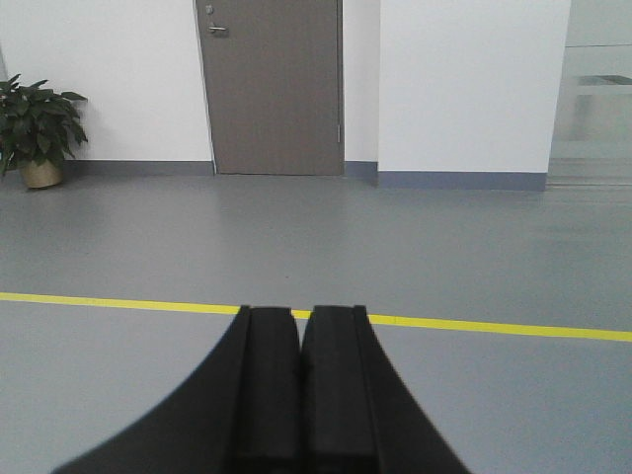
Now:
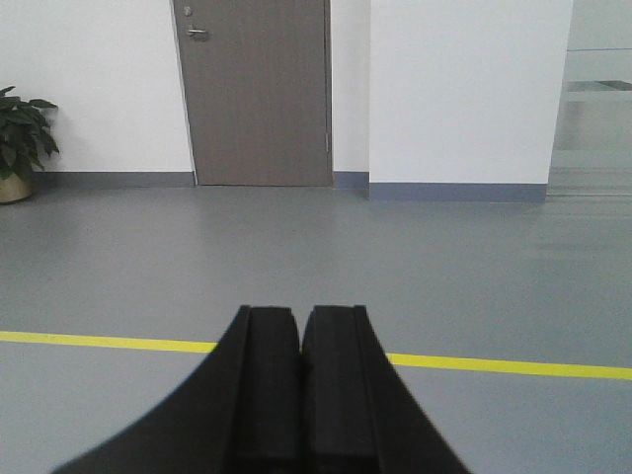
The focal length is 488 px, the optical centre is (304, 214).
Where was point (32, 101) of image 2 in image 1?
[64, 93]
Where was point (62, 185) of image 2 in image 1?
[91, 172]
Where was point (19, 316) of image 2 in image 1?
[59, 284]
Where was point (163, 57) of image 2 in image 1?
[186, 53]
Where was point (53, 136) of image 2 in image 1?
[83, 127]
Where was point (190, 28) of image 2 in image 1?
[211, 25]
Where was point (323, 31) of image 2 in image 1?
[336, 28]
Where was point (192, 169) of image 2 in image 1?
[211, 158]
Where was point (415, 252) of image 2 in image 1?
[419, 233]
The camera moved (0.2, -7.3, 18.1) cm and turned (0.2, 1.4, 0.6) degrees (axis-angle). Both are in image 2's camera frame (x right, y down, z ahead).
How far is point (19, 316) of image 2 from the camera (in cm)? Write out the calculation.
Same point in image 1: (59, 284)
Lens distortion: small
With the camera's turn undone = (59, 284) rotated by (-0.2, -1.4, -0.6) degrees = (45, 289)
Parallax in y = 289 - 316 = -27 px
Pixels from centre = 289 - 214 = 75 px
Depth = (focal length × move down - pixels from centre × move ahead) / parallax = (488 × (-7.3) - 75 × 18.1) / (-27) = (-3562.4 - 1357.5) / (-27) = -4919.9 / (-27) = 182.2 cm
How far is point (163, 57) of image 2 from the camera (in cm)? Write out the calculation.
Same point in image 1: (186, 53)
Lens distortion: small
With the camera's turn undone = (186, 53) rotated by (-0.2, -1.4, -0.6) degrees = (172, 55)
Parallax in x = 172 - 163 = 9 px, too small to triangulate
Estimated depth ≈ 298.3 cm
